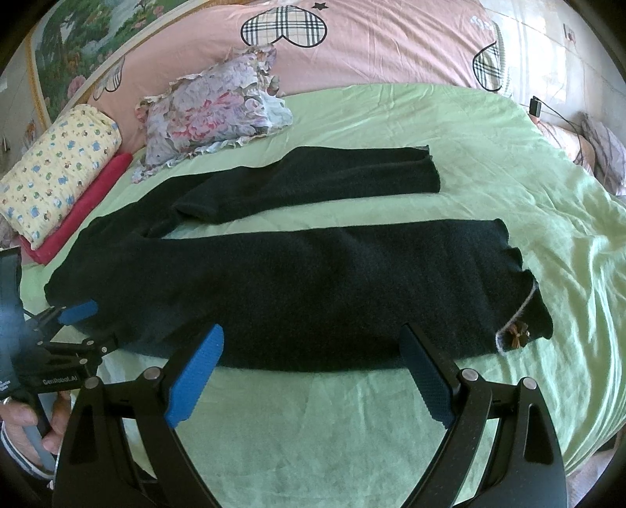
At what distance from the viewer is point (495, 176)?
0.222m

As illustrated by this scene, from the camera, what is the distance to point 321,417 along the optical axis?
0.109 metres

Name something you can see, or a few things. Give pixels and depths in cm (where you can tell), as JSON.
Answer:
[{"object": "red folded cloth", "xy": [90, 203]}, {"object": "floral pillow", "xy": [211, 113], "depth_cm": 44.4}, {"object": "pants", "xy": [313, 281], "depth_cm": 16.1}, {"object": "yellow printed bolster", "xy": [58, 176]}, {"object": "small brown bow", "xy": [516, 338]}]

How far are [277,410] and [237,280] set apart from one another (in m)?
0.103

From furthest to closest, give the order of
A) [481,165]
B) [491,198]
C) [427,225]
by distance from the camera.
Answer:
1. [481,165]
2. [491,198]
3. [427,225]

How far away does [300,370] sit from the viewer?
0.422ft

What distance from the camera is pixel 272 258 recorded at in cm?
18.5

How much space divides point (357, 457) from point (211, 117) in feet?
1.989

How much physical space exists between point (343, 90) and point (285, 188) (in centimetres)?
41.0

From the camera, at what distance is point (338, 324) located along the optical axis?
0.138 m

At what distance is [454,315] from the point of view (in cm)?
12.1

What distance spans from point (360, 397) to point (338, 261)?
91 millimetres

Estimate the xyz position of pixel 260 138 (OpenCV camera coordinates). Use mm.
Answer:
(-107, -255, 461)

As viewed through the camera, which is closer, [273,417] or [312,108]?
[273,417]

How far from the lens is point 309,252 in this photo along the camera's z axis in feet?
0.586

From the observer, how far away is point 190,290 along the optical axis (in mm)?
192

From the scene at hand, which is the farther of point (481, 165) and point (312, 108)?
point (312, 108)

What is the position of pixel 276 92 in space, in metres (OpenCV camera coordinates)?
(-0.085, -0.408, 0.485)
